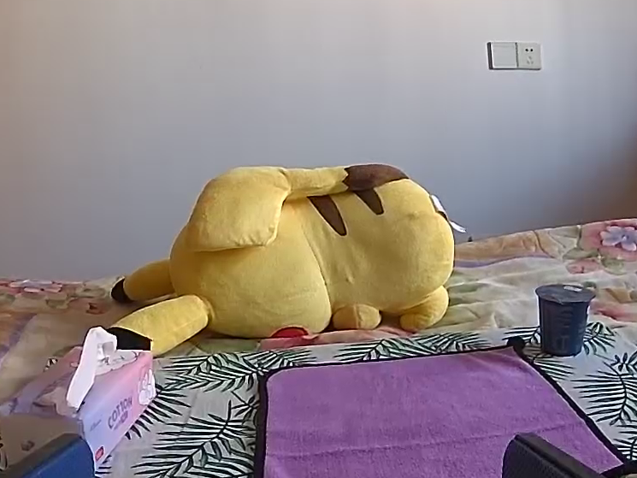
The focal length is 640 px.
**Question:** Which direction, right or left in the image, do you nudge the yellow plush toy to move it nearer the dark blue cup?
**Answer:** Right.

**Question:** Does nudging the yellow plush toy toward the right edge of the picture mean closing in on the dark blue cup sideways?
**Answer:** Yes.

